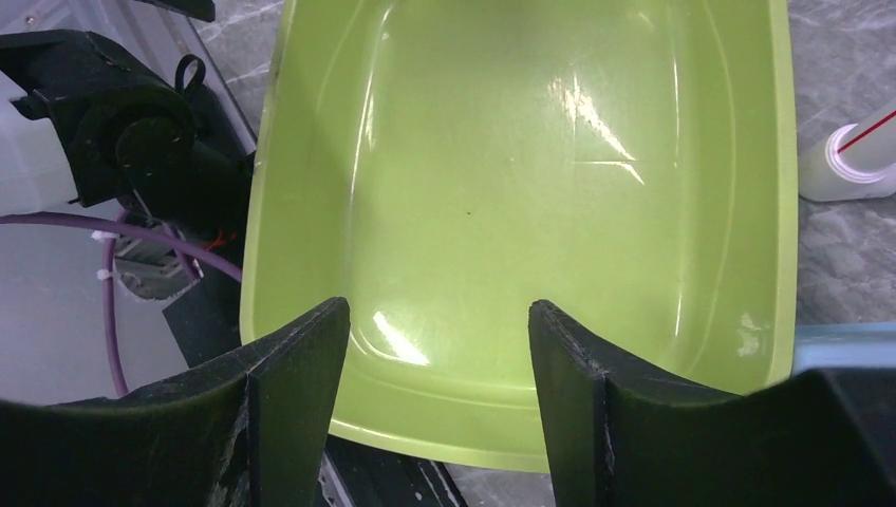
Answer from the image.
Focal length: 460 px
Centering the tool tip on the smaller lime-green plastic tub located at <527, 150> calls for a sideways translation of 2.2 in right.
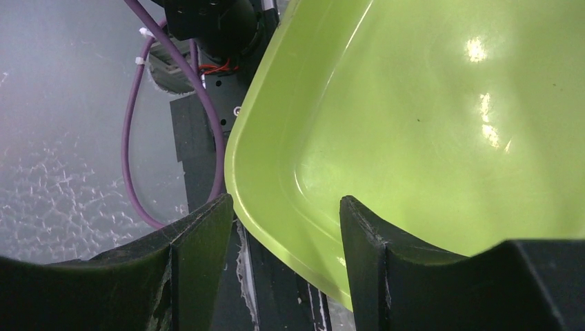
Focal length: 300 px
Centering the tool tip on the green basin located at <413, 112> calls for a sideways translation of 4.2 in right.
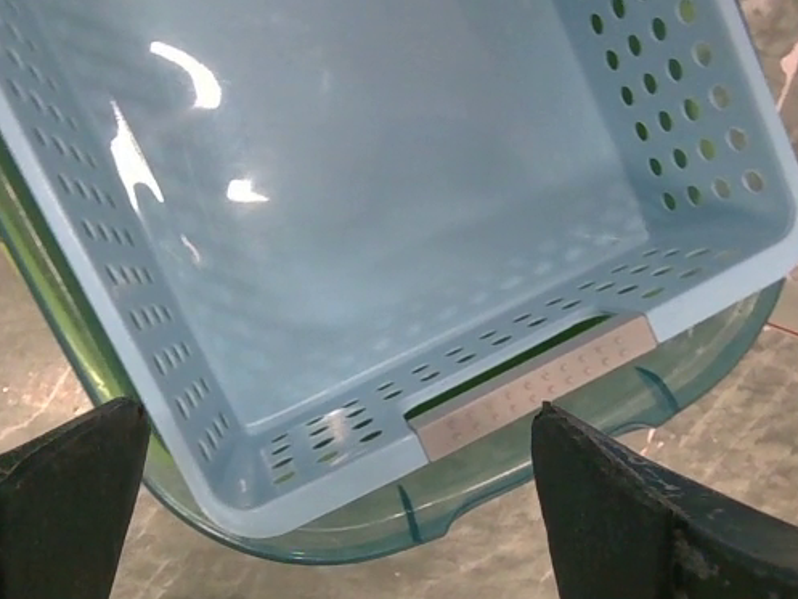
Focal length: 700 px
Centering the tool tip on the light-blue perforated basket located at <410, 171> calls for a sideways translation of 0.9 in right.
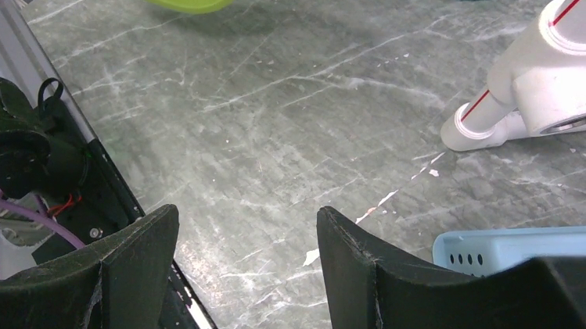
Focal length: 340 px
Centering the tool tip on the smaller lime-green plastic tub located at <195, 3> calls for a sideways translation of 2.3 in left.
